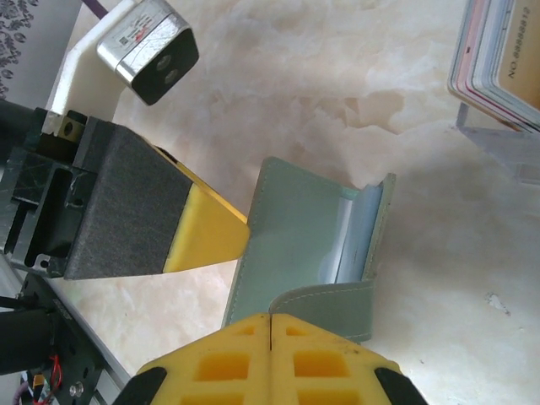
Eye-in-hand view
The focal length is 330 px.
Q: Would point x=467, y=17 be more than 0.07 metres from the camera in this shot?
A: Yep
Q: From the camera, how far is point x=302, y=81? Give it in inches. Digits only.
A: 10
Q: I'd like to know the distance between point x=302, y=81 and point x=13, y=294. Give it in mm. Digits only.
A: 486
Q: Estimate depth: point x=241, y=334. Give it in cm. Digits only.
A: 8
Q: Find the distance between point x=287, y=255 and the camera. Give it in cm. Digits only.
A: 18
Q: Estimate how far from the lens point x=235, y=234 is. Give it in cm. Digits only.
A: 14
